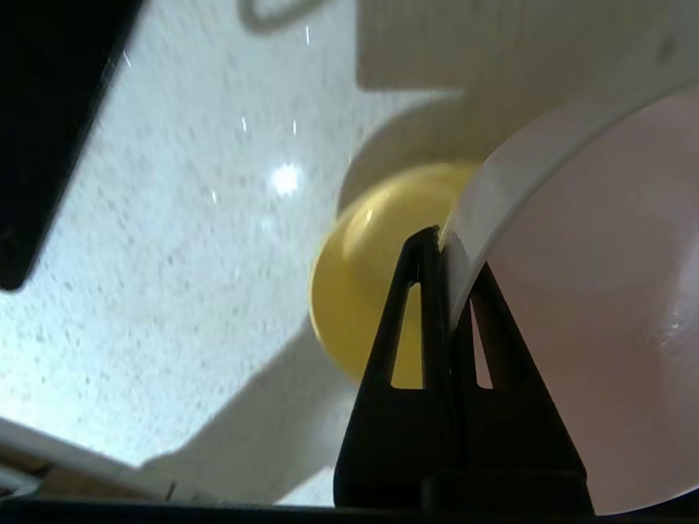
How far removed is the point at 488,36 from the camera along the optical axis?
0.19 meters

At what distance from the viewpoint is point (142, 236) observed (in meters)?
0.24

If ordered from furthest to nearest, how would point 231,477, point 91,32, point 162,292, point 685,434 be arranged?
point 231,477 > point 162,292 > point 91,32 > point 685,434

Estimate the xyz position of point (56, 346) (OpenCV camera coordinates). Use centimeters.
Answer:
(-16.5, 4.8, 27.9)

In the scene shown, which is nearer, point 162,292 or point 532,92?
point 532,92

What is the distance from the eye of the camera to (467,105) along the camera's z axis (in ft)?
0.68

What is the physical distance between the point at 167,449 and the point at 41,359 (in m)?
0.09

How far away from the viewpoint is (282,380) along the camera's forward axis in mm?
286

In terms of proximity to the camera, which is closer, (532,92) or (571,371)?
(571,371)

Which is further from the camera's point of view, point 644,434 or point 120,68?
point 120,68

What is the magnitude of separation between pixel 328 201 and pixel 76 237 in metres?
0.13

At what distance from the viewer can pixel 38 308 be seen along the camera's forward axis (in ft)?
0.88

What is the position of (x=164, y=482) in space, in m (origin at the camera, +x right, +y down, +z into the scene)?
(-0.127, 0.153, 0.334)

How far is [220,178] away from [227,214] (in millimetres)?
18

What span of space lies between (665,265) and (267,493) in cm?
29.7

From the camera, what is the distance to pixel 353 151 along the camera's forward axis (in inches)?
8.63

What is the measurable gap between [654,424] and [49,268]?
283 millimetres

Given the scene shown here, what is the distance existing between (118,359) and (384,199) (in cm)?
18.2

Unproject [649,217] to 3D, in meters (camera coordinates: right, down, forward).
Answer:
(0.097, -0.015, 0.144)

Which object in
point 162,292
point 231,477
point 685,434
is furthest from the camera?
point 231,477

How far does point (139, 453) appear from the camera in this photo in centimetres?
32.1

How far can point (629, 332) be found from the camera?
0.16 metres

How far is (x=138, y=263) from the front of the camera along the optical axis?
25.2 cm
